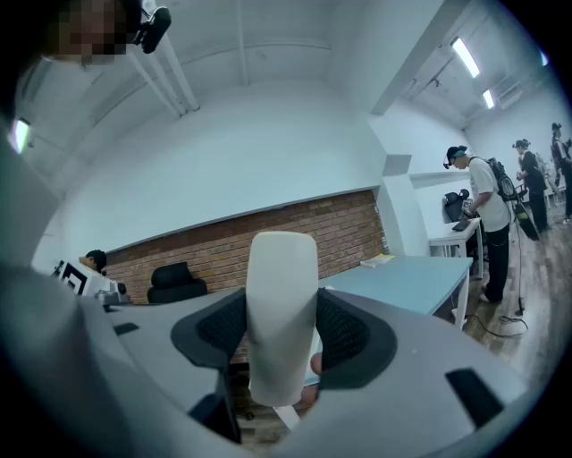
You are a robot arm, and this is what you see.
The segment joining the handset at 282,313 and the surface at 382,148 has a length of 142.4 cm.
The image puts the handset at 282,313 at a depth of 8.4 cm.
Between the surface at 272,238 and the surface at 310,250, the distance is 3.0 cm.
